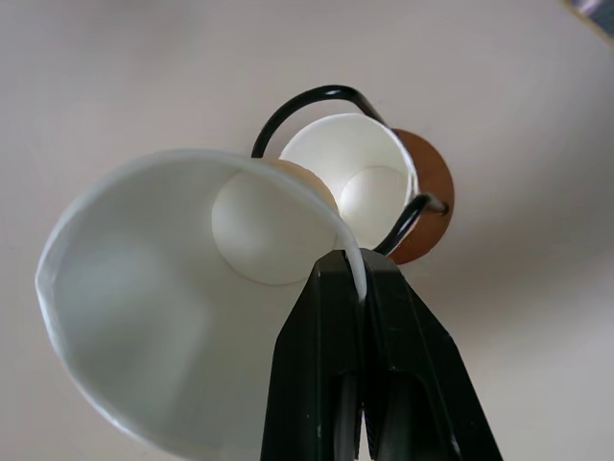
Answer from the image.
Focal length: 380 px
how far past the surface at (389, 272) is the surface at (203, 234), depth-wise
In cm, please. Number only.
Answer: 6.4
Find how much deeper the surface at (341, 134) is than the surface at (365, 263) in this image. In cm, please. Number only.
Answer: 14.1
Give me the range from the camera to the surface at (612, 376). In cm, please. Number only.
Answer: 23.4
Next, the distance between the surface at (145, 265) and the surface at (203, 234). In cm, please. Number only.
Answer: 3.6
